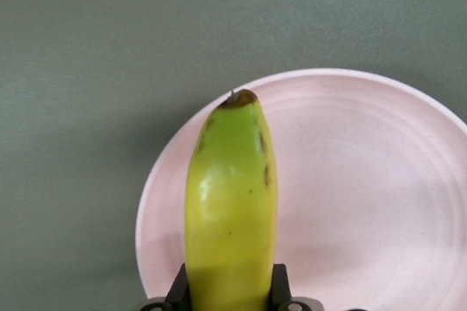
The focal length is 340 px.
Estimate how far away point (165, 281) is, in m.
0.20
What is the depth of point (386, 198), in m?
0.19
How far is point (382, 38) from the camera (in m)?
0.18
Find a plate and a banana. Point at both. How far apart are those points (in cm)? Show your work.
Plate: pixel (395, 227), depth ≈ 19.7 cm
Banana: pixel (231, 183), depth ≈ 11.8 cm
Offset across the image ≈ 9.6 cm
Depth offset = 19.7 - 11.8 = 7.9 cm
Straight-line distance = sqrt(offset across the image^2 + depth offset^2) = sqrt(9.6^2 + 7.9^2) = 12.4 cm
